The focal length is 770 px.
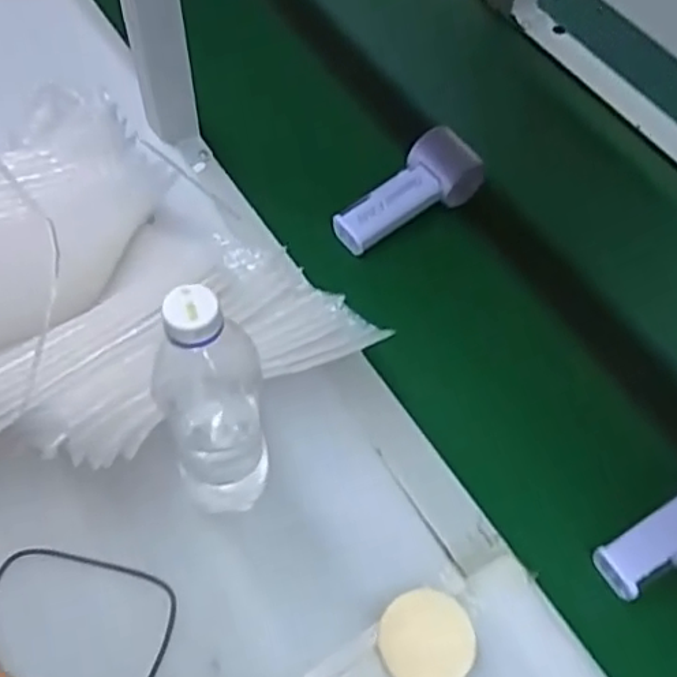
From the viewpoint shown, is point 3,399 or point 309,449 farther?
point 309,449

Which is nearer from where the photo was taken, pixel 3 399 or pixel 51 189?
pixel 3 399

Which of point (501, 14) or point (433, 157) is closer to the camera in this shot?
point (433, 157)

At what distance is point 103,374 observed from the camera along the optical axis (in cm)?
52.9

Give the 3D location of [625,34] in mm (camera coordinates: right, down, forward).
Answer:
(357, -377, 952)

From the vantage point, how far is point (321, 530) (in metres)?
0.572

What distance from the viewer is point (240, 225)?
74.0 centimetres

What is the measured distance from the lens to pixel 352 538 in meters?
0.571

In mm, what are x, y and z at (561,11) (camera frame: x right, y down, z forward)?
(278, -407, 956)

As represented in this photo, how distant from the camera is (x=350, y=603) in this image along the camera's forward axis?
54.8cm

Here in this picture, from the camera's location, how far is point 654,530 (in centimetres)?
55.7

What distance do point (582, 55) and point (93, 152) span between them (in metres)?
0.576

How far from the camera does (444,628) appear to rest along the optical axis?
503 millimetres

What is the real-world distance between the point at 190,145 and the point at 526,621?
0.543 meters

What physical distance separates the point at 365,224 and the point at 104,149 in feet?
0.770

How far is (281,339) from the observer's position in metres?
0.569

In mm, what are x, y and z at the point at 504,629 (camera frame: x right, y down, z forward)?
(115, 201, 534)

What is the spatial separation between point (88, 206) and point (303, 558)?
1.045ft

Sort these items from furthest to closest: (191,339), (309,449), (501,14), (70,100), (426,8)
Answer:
(426,8) → (501,14) → (70,100) → (309,449) → (191,339)

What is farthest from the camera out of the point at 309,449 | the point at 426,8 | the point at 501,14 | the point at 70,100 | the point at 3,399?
the point at 426,8

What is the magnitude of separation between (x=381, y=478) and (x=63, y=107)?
0.412 m

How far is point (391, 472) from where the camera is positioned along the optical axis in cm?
59.9

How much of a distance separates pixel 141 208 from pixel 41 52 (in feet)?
1.460
